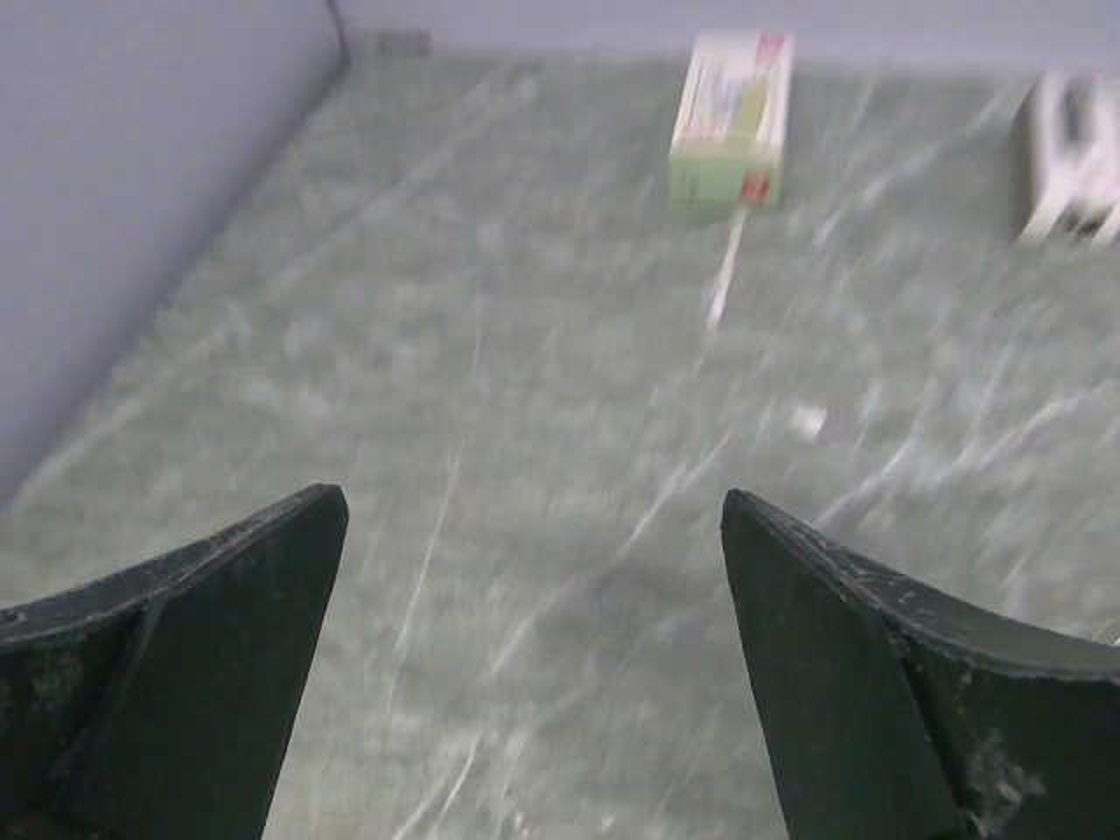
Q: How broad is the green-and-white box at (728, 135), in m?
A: 0.052 metres.
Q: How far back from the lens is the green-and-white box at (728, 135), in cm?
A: 33.0 centimetres.
